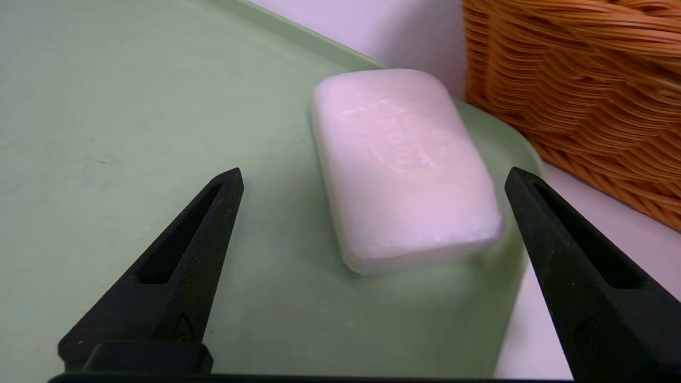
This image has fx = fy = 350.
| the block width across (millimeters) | 60 |
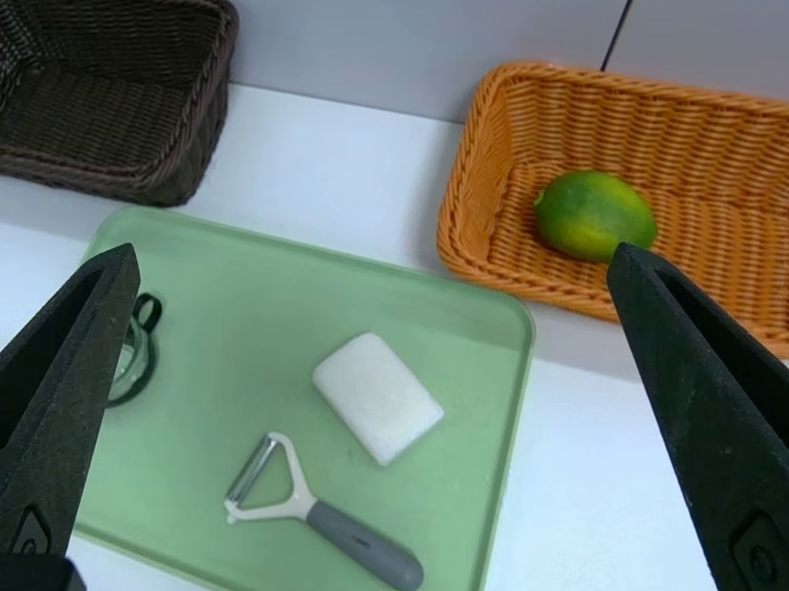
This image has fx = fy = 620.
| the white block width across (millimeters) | 60 |
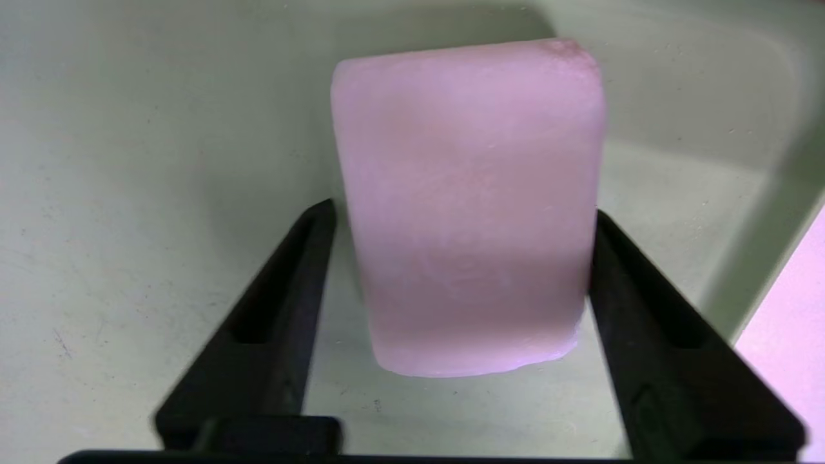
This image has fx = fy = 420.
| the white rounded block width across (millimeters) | 57 |
